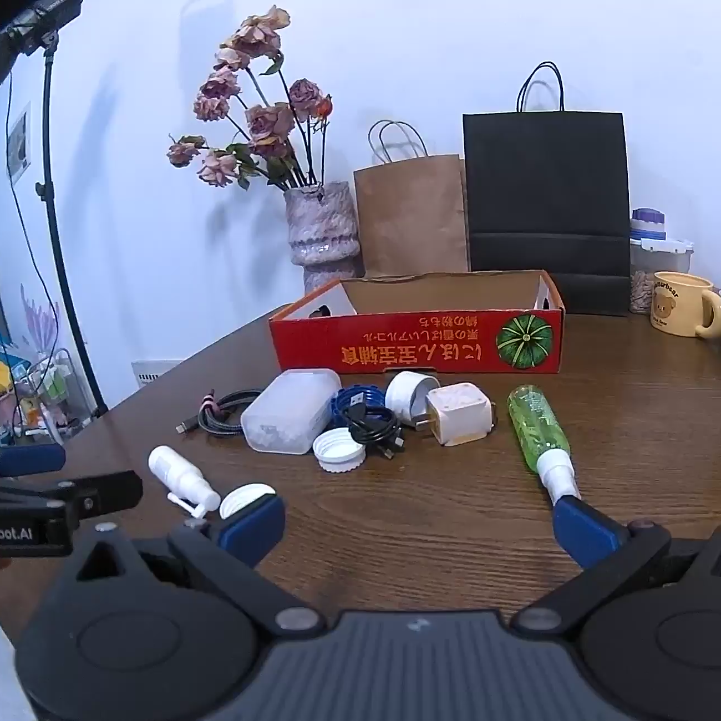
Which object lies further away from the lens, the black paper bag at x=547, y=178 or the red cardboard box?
the black paper bag
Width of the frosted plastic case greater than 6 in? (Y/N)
N
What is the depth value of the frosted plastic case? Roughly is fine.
approximately 12 in
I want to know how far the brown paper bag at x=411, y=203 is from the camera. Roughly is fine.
approximately 26 in
